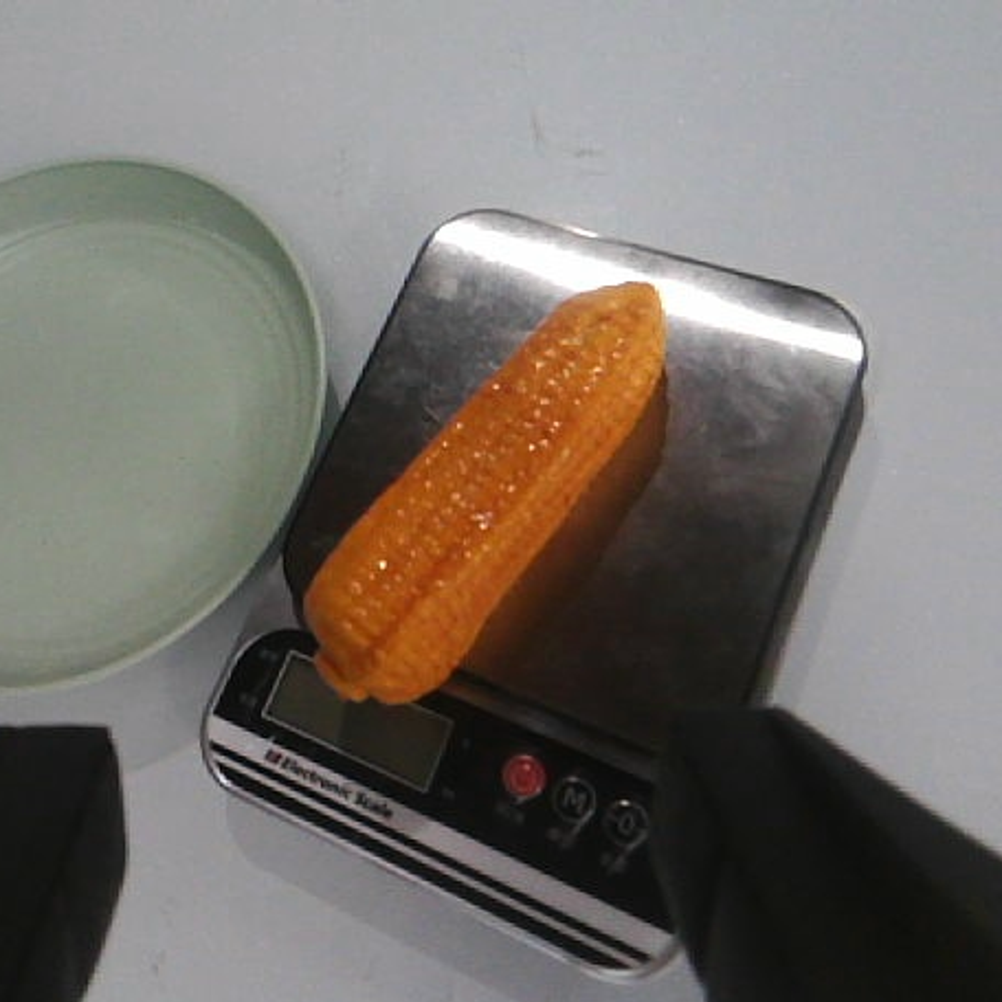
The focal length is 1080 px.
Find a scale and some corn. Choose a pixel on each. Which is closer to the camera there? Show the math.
Scale: pixel (497, 789), depth: about 29.9 cm
Corn: pixel (401, 603), depth: about 26.9 cm
Comparison: 26.9 < 29.9
Closer: corn
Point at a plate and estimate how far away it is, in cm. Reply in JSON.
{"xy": [64, 405], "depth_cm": 39.2}
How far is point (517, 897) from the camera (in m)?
0.29
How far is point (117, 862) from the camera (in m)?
0.11
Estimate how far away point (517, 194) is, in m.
0.39
